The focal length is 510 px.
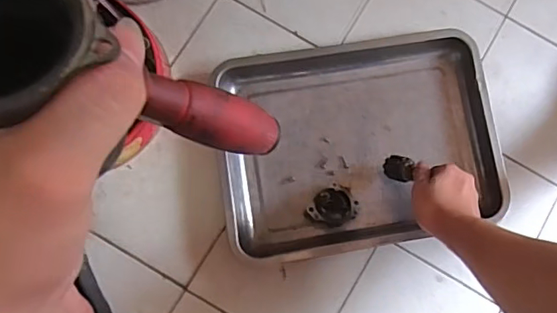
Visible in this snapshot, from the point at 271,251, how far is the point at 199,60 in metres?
0.303

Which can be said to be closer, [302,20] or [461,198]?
[461,198]

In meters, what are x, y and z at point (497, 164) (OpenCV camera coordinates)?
(0.308, 0.011, 0.673)

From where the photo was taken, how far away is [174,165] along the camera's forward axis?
2.432ft

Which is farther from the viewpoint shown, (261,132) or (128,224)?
(128,224)

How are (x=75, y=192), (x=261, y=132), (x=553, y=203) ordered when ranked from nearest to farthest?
1. (x=75, y=192)
2. (x=261, y=132)
3. (x=553, y=203)

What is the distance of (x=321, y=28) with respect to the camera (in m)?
0.772

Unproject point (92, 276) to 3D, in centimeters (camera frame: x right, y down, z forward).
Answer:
(-24.0, 15.8, 72.4)

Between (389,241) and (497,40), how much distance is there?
34.6 centimetres

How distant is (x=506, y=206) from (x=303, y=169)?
292 millimetres

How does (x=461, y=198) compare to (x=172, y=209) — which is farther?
(x=172, y=209)

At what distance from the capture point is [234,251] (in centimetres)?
72.8

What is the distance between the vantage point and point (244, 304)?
2.375ft

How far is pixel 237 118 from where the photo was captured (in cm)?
27.8

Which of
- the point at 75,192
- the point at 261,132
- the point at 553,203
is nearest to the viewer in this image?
the point at 75,192

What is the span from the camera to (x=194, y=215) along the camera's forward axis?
29.10 inches

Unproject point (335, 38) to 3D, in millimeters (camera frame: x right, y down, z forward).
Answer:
(89, -181, 766)

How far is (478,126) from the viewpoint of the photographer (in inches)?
27.48

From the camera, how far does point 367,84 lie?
744 mm

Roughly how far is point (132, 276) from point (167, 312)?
0.219 ft

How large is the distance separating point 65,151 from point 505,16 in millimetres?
748

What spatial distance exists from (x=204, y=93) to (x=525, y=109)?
0.599m

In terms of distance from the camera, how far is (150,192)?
740 mm
